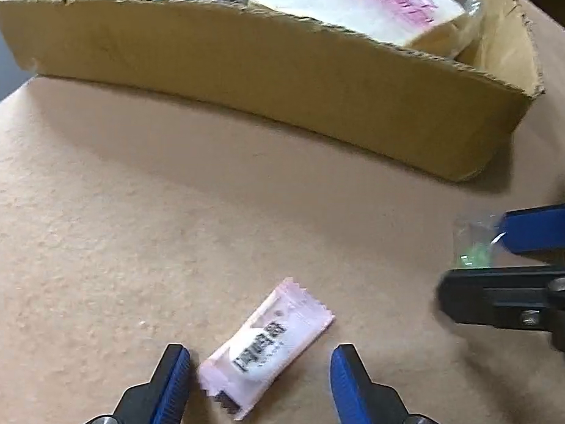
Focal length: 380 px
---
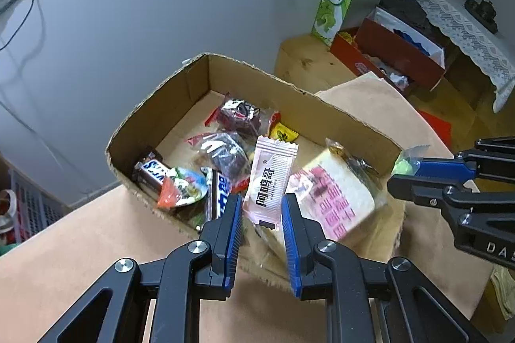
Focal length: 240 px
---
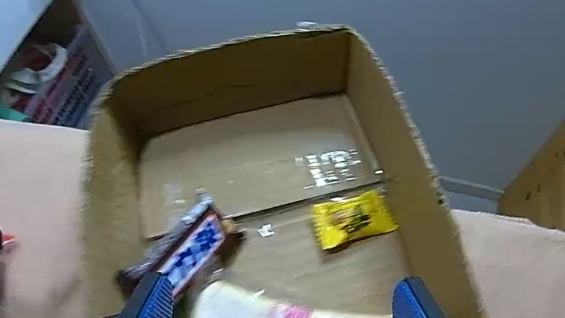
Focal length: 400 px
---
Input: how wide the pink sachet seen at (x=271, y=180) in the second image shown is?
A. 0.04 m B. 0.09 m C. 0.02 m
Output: C
